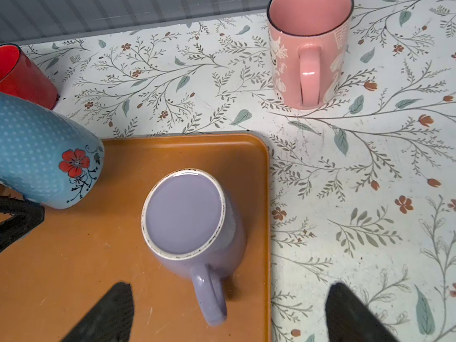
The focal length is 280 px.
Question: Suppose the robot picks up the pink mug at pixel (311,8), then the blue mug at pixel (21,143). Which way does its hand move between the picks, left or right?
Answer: left

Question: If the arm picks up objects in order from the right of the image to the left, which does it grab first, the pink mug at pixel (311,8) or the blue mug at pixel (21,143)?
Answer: the pink mug

